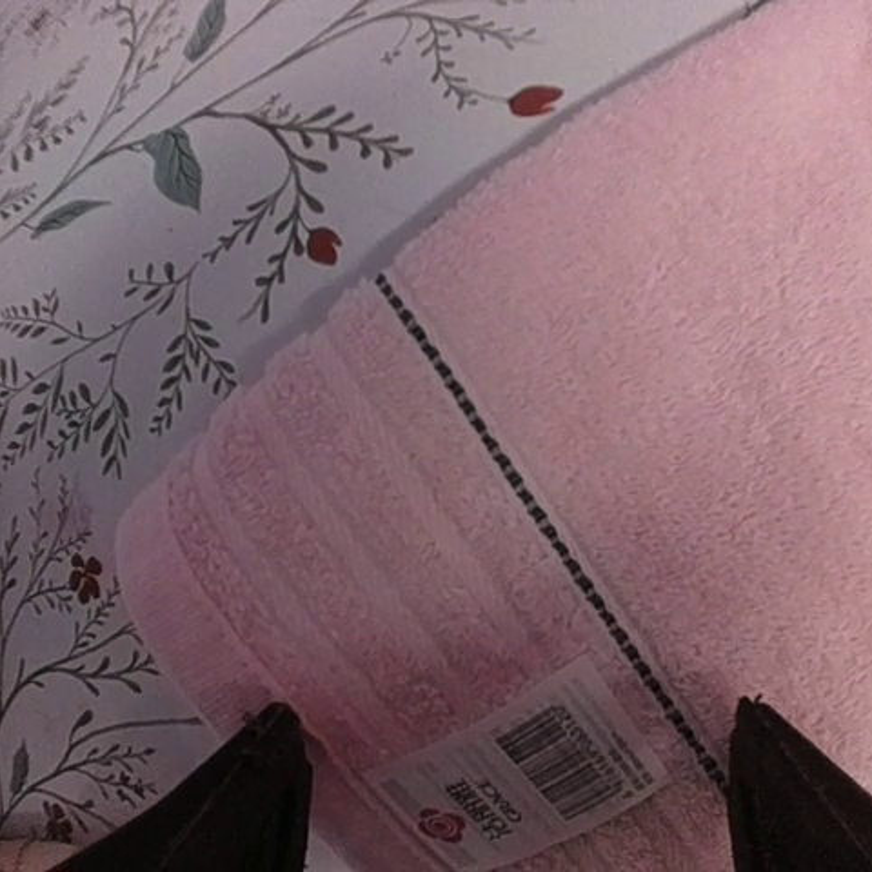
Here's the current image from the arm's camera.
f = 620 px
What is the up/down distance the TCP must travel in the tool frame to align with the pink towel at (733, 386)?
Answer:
0.047 metres up
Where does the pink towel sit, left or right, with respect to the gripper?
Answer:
right
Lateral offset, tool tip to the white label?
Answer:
0.007 metres to the right
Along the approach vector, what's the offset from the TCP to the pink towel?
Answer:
roughly 0.040 metres
